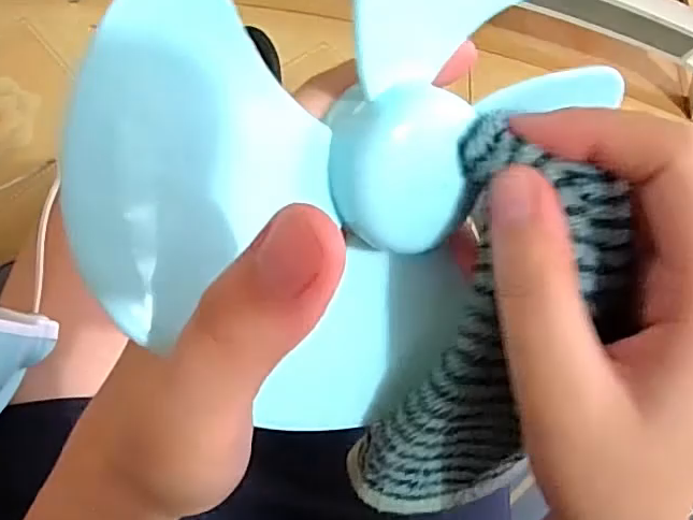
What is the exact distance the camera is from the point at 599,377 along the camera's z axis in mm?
144

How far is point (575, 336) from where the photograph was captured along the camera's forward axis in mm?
145

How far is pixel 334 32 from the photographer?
3.407 feet

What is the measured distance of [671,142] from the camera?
141 millimetres

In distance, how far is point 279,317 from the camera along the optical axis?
11.0 centimetres

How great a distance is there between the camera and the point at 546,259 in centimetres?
14.6
